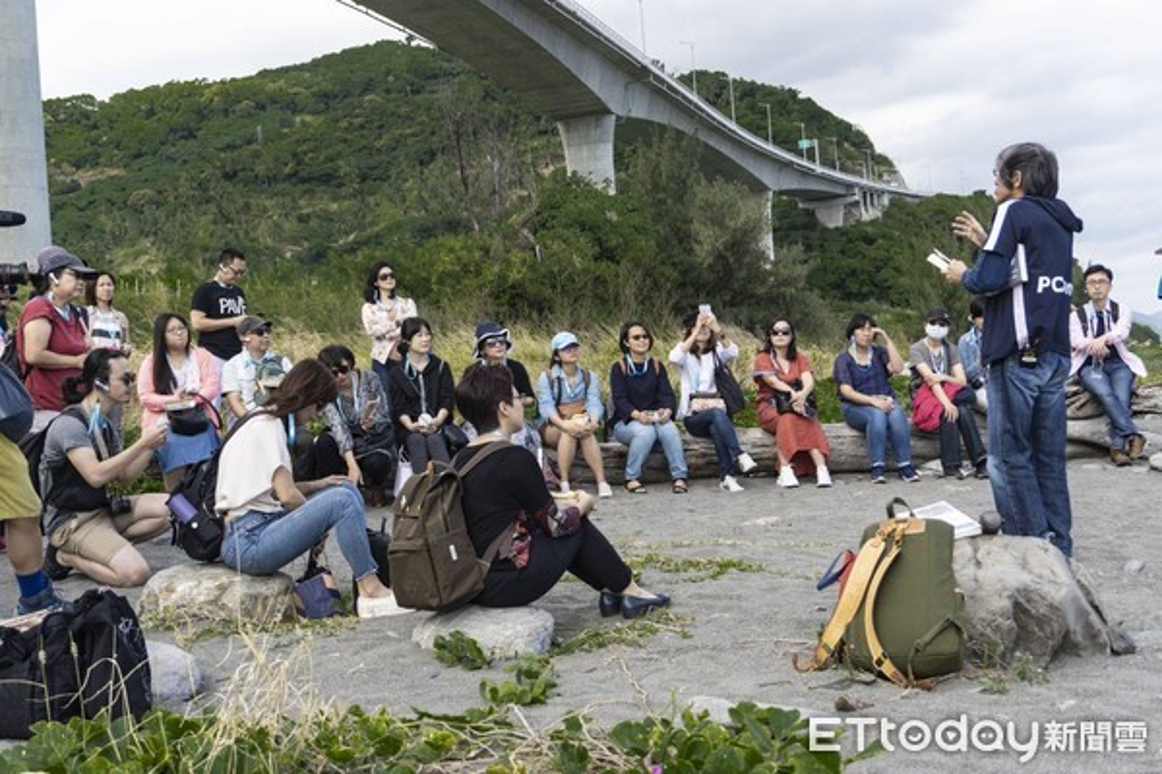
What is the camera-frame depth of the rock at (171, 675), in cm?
472.7
